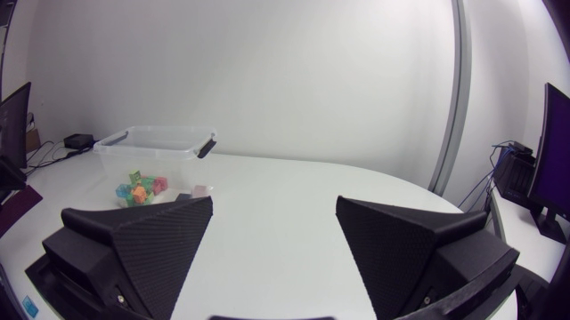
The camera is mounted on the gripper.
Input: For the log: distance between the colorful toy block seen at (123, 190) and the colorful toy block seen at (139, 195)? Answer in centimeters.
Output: The colorful toy block seen at (123, 190) and the colorful toy block seen at (139, 195) are 5.4 cm apart.
